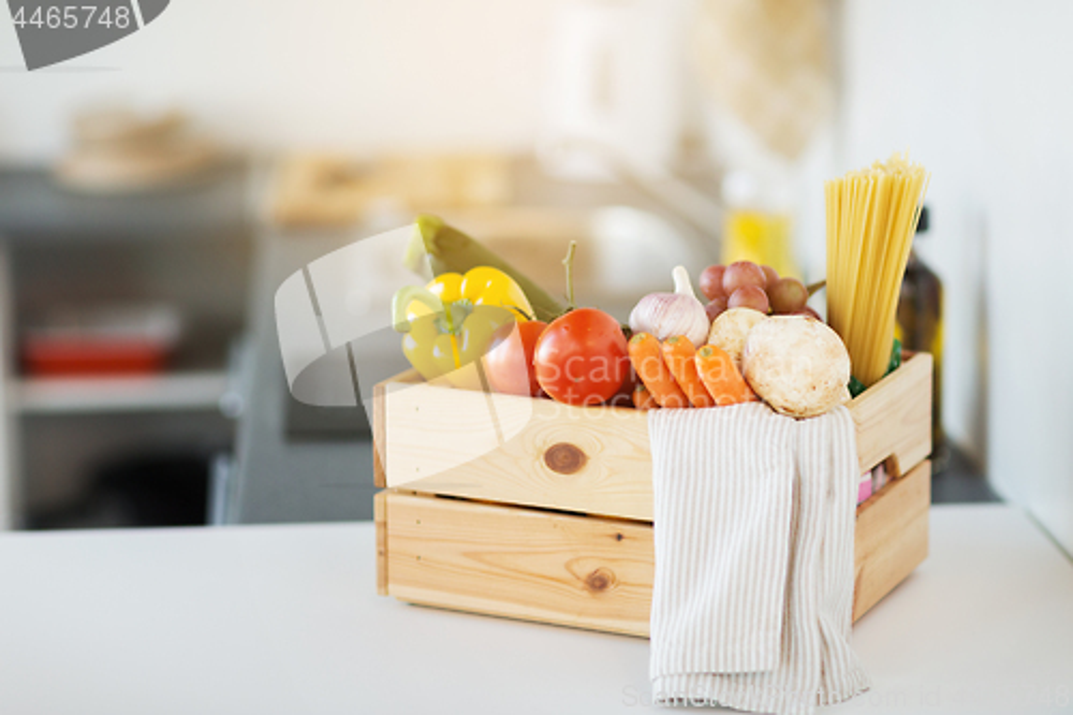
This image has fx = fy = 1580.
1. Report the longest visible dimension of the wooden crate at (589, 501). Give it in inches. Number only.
14.8
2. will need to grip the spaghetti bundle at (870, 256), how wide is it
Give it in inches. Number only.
2.2
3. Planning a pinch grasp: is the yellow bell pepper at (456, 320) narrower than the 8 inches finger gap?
Yes.
